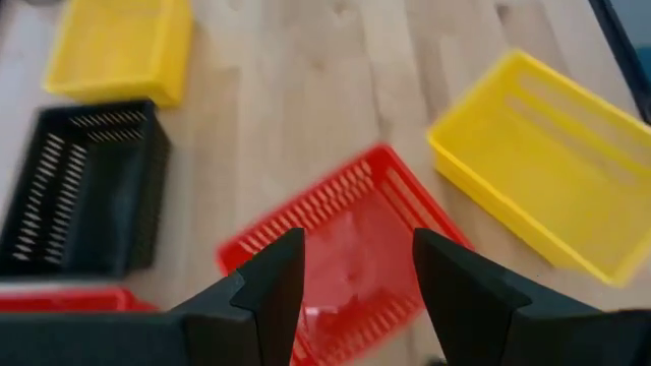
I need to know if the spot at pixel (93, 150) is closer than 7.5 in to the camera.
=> Nope.
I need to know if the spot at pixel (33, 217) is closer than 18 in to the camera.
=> Yep.
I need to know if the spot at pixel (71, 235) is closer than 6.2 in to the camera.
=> Nope.
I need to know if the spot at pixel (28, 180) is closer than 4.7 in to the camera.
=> Nope.
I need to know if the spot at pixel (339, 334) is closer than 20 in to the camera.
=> Yep.
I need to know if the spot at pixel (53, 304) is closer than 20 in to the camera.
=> Yep.
